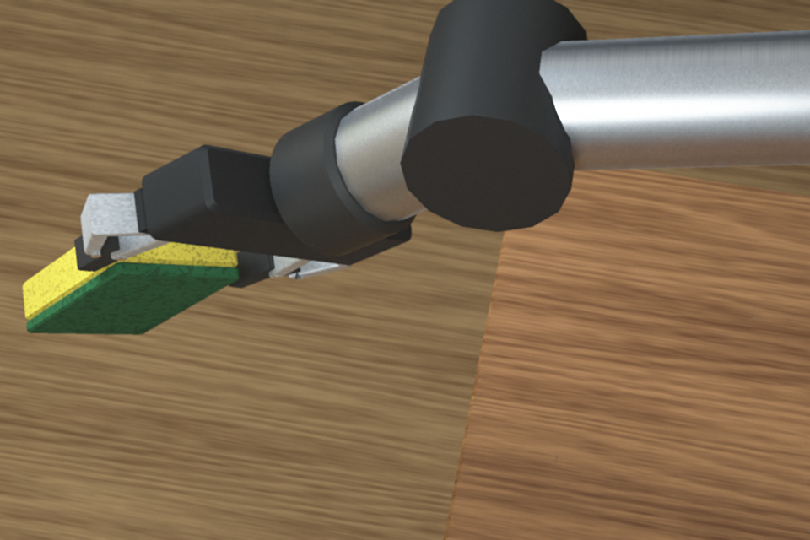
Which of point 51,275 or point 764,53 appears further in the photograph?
point 51,275

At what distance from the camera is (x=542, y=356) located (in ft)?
3.19

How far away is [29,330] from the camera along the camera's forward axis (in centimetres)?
84.9

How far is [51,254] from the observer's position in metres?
2.00

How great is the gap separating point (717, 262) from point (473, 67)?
1.359ft

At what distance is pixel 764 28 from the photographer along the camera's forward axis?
2.28 meters

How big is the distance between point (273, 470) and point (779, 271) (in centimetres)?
92.1

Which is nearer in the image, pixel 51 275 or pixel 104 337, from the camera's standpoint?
pixel 51 275

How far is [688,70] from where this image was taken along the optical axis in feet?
2.08

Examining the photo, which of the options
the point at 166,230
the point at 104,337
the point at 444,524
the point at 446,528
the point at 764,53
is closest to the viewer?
the point at 764,53

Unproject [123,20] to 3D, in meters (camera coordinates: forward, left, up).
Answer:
(2.262, 0.390, 0.346)

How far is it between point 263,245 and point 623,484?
28.0 cm

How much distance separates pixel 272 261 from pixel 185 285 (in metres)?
0.05

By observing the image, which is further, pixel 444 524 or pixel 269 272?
pixel 444 524

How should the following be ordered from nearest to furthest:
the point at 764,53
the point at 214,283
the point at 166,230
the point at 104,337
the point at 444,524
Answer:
the point at 764,53 < the point at 166,230 < the point at 214,283 < the point at 444,524 < the point at 104,337

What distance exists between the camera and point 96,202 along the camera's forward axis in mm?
729

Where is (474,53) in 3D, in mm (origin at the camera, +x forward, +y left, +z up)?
(653, -28, 87)

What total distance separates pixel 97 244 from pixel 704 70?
11.17 inches

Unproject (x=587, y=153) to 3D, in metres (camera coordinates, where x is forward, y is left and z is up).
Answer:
(0.652, -0.073, 0.047)

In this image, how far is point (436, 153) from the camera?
2.135 feet

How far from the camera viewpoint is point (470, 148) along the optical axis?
25.38 inches

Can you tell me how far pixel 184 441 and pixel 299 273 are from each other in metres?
1.04

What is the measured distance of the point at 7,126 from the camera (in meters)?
2.13
